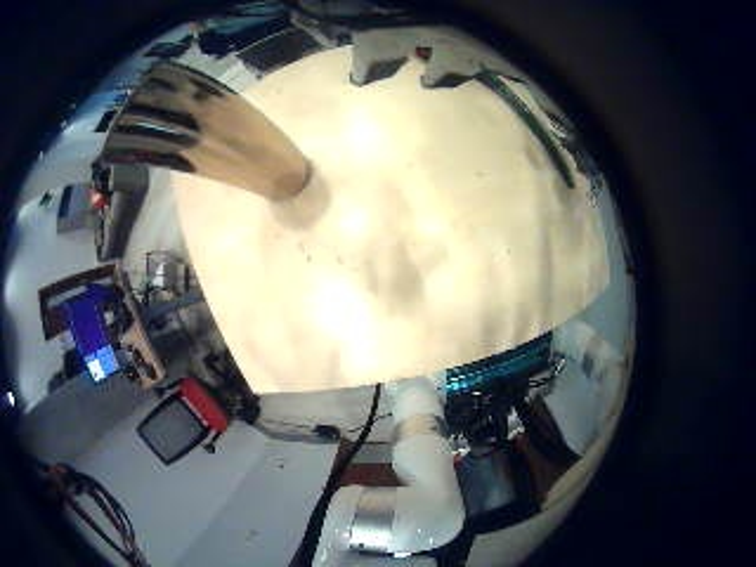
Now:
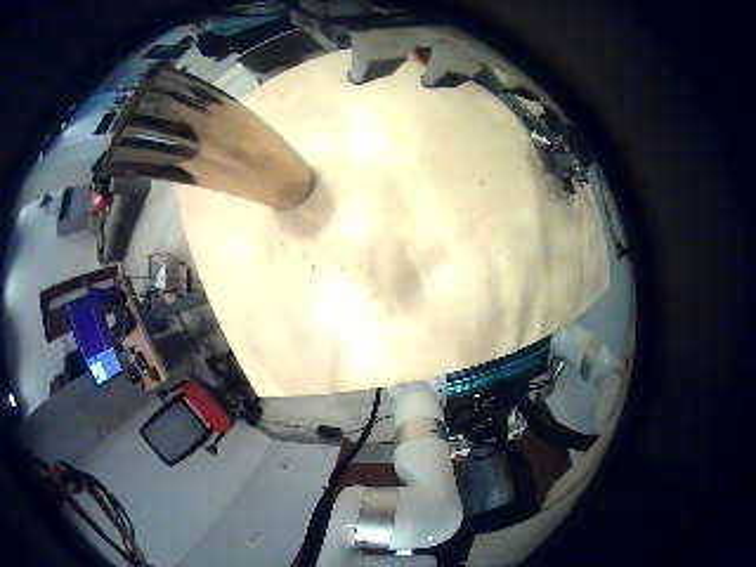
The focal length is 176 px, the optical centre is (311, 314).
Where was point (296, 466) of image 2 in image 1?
[294, 465]
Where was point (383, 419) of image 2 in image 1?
[384, 417]
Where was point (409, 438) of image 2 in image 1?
[409, 436]
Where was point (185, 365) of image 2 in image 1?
[182, 363]
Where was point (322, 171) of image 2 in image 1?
[319, 163]
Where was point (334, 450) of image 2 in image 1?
[332, 449]
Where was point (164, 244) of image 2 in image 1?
[162, 242]
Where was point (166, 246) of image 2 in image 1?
[164, 245]
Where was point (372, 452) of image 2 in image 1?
[371, 452]
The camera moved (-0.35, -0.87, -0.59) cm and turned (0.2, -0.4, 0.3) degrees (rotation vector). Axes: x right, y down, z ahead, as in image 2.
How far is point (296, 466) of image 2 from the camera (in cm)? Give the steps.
Match in image 1: (294, 465)
Lens distortion: too large to triangulate
Depth: about 126.8 cm
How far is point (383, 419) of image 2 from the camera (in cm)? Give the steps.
Match in image 1: (384, 417)
Lens distortion: too large to triangulate
Depth: about 123.0 cm
